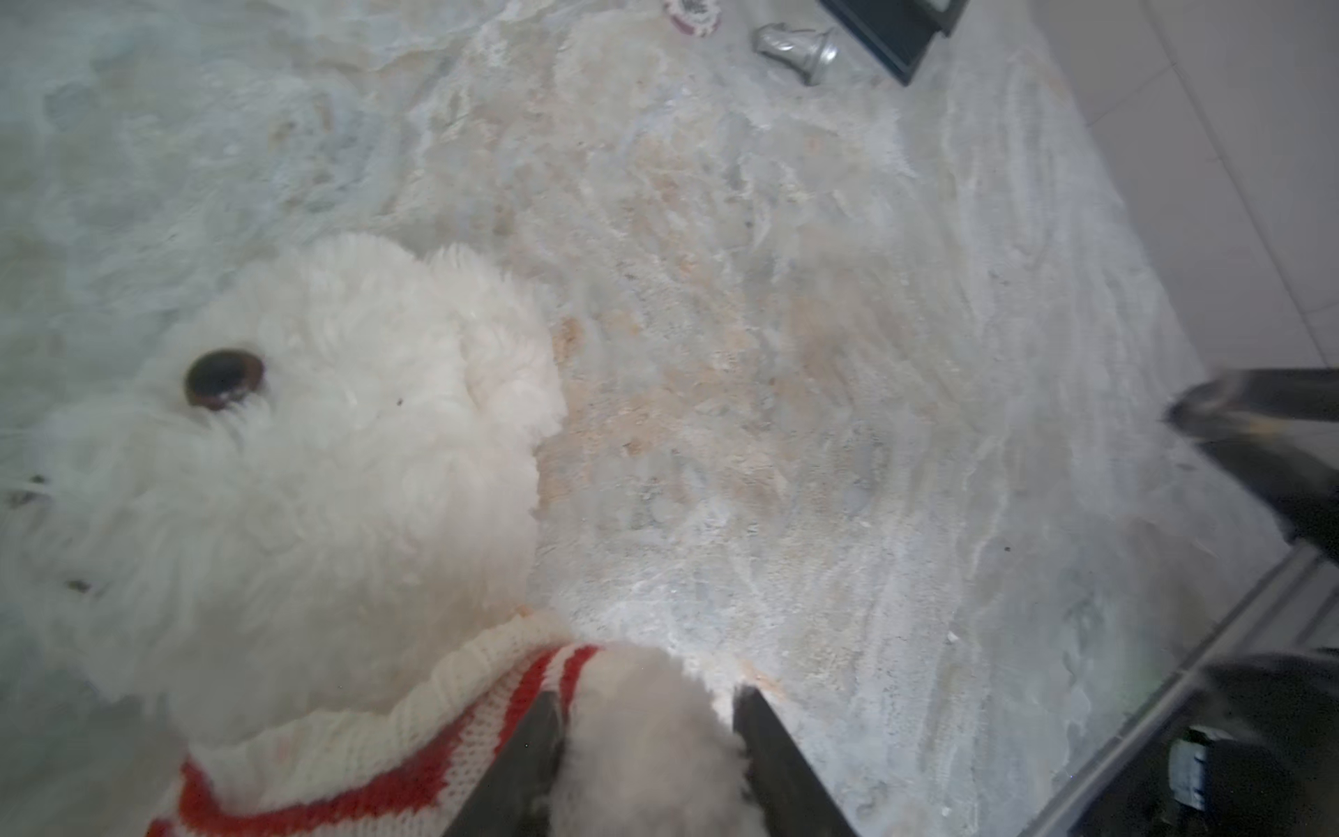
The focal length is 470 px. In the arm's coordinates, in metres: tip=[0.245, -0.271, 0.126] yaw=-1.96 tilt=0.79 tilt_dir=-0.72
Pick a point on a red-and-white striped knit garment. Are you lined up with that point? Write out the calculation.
Red-and-white striped knit garment: at (406, 803)
Going straight down, the gripper lands at: (556, 648)
Offset right in the image ≈ -0.044 m
Offset up in the image ≈ -0.015 m
Image right, in the arm's axes = (cos(yaw), sin(yaw)) = (cos(-1.96), sin(-1.96)) = (-0.379, -0.925)
Image up, in the arm's axes = (-sin(yaw), cos(yaw)) = (0.925, -0.379)
Move = offset right × image right + offset up × image up = -0.044 × (-0.379, -0.925) + (-0.015) × (0.925, -0.379) = (0.003, 0.046) m
Goal = tip + move = (0.245, -0.271) + (0.003, 0.046) = (0.248, -0.225) m
Length of the move = √(0.003² + 0.046²) = 0.046 m
Lined up (within 0.02 m)? 0.046 ≥ 0.02, so no
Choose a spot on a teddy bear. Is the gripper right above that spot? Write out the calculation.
Teddy bear: at (272, 530)
Going straight down, the gripper lands at: (556, 648)
Offset right in the image ≈ -0.081 m
Offset up in the image ≈ 0.037 m
Image right, in the arm's axes = (cos(yaw), sin(yaw)) = (cos(-1.96), sin(-1.96)) = (-0.379, -0.925)
Image up, in the arm's axes = (-sin(yaw), cos(yaw)) = (0.925, -0.379)
Move = offset right × image right + offset up × image up = -0.081 × (-0.379, -0.925) + 0.037 × (0.925, -0.379) = (0.065, 0.061) m
Goal = tip + move = (0.245, -0.271) + (0.065, 0.061) = (0.310, -0.210) m
Length of the move = √(0.065² + 0.061²) = 0.089 m
Lined up (within 0.02 m)? 0.089 ≥ 0.02, so no
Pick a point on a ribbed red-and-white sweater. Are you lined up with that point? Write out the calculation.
Ribbed red-and-white sweater: at (337, 774)
Going straight down, the gripper lands at: (556, 648)
Offset right in the image ≈ -0.060 m
Offset up in the image ≈ -0.013 m
Image right, in the arm's axes = (cos(yaw), sin(yaw)) = (cos(-1.96), sin(-1.96)) = (-0.379, -0.925)
Image up, in the arm's axes = (-sin(yaw), cos(yaw)) = (0.925, -0.379)
Move = offset right × image right + offset up × image up = -0.060 × (-0.379, -0.925) + (-0.013) × (0.925, -0.379) = (0.011, 0.060) m
Goal = tip + move = (0.245, -0.271) + (0.011, 0.060) = (0.256, -0.211) m
Length of the move = √(0.011² + 0.060²) = 0.061 m
Lined up (within 0.02 m)? 0.061 ≥ 0.02, so no
